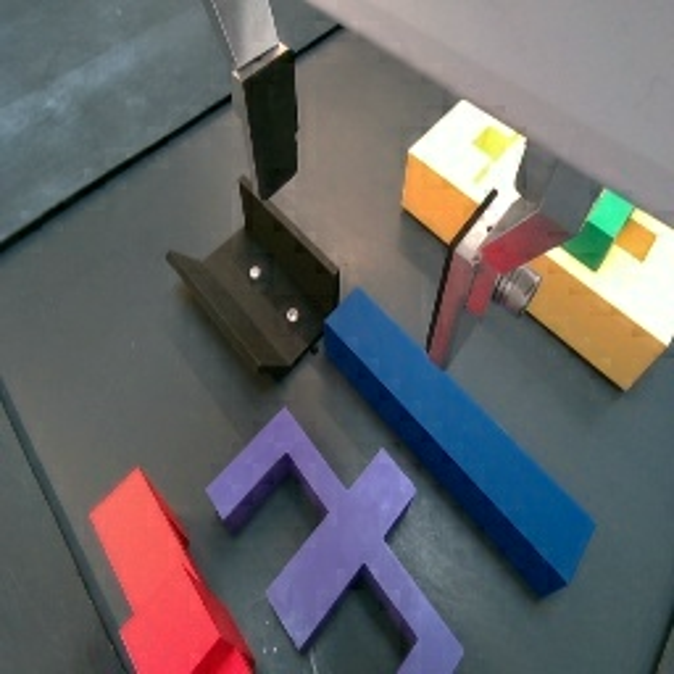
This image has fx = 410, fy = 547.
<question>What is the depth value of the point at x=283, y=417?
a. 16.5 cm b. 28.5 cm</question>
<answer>b. 28.5 cm</answer>
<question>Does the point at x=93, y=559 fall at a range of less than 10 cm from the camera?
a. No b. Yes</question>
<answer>a. No</answer>
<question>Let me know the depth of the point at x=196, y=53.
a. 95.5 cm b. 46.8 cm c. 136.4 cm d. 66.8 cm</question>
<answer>b. 46.8 cm</answer>
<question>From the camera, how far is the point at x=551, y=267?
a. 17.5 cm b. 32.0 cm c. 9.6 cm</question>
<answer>b. 32.0 cm</answer>
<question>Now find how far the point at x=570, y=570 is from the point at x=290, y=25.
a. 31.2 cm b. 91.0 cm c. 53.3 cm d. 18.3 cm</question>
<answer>c. 53.3 cm</answer>
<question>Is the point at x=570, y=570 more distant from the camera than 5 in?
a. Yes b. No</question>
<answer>a. Yes</answer>
